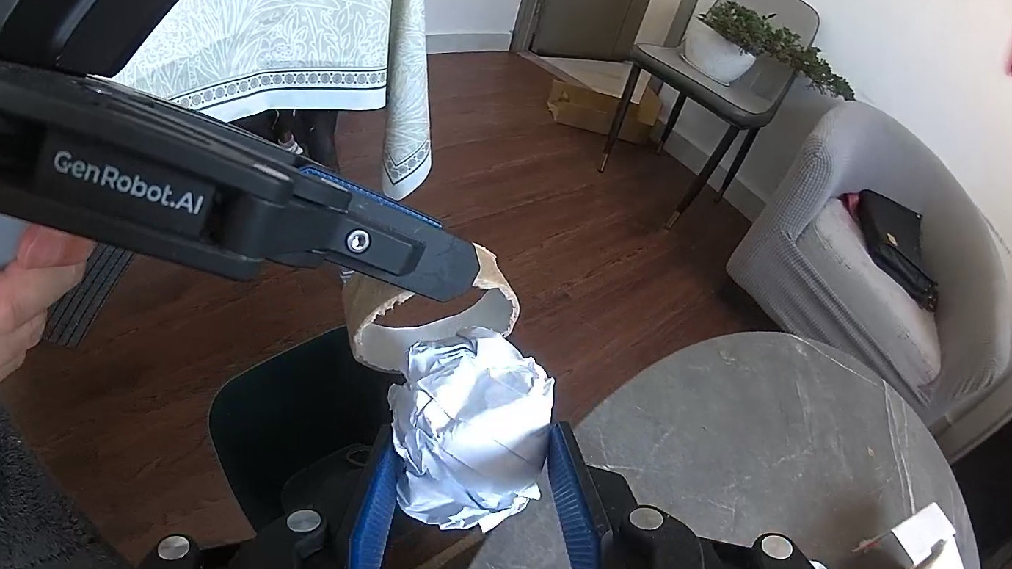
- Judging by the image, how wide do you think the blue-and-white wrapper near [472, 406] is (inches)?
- About 1.6 in across.
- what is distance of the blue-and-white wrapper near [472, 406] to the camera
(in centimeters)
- The camera is 11.3 cm from the blue-and-white wrapper near [472, 406].
